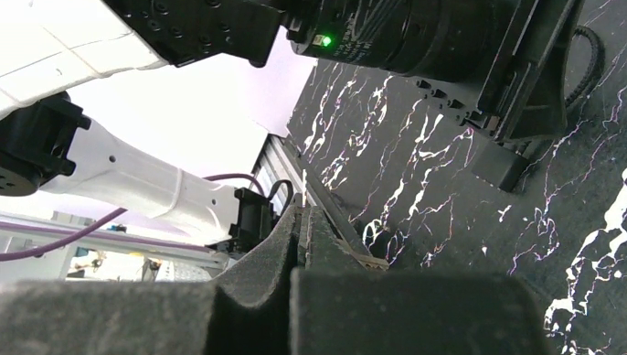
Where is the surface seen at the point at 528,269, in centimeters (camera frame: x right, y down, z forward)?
(16.0, 6.8, 29.0)

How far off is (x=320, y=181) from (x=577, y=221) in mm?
376

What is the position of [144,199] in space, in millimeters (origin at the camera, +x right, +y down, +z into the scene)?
(-172, 23, 409)

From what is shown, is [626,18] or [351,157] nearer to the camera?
[626,18]

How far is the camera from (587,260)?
258mm

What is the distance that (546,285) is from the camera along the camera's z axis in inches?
10.90

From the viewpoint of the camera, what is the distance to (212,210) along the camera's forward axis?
46.3cm

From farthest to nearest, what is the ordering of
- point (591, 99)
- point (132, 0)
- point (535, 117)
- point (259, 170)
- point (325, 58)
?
point (259, 170) → point (591, 99) → point (535, 117) → point (325, 58) → point (132, 0)

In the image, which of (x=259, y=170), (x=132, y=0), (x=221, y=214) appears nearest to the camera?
(x=132, y=0)

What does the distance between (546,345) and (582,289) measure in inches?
11.14

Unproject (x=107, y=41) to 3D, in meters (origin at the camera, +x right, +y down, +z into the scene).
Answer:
(-0.108, -0.071, 0.207)

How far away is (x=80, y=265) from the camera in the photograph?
1.33m

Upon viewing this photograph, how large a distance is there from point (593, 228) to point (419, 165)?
18.6cm

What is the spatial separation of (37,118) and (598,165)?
42.6cm

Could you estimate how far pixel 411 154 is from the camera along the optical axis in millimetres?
437

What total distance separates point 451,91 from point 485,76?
0.089 ft

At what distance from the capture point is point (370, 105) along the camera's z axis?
0.53m

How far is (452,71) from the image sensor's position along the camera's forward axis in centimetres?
22.9

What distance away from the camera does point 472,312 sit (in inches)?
1.23

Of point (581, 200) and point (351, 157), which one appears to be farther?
point (351, 157)

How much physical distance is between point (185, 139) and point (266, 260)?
0.73m

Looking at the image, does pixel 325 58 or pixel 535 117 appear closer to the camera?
pixel 325 58

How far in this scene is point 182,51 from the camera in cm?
20.0
